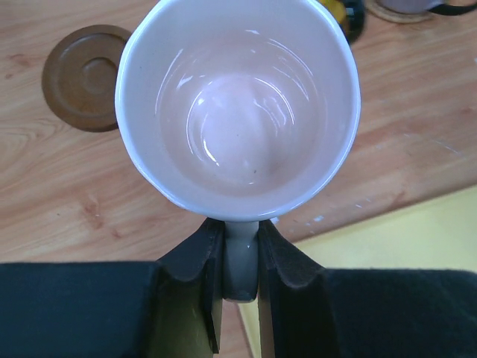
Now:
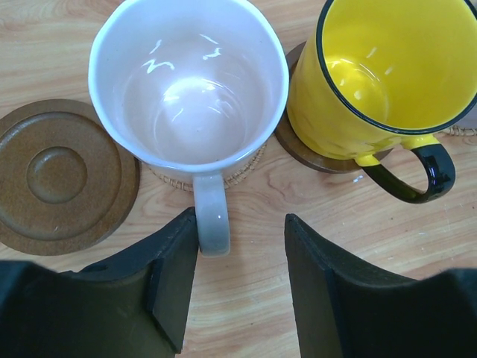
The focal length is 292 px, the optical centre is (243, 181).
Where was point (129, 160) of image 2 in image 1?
hidden
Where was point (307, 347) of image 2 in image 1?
on the gripper
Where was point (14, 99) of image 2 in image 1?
[67, 32]
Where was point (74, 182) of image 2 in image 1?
[110, 80]
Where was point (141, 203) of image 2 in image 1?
hidden
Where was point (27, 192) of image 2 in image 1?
[78, 89]
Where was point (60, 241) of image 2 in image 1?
[102, 118]
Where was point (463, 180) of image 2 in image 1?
[412, 57]
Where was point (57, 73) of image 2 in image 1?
[94, 12]
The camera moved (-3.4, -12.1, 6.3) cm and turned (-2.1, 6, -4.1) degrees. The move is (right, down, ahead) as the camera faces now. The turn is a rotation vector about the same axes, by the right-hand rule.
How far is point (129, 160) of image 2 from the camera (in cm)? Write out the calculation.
In image 1: hidden, so can't triangulate
Depth ≈ 20.5 cm
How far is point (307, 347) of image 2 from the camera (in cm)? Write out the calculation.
In image 1: it moves with the camera, so can't triangulate
Depth ≈ 9.4 cm
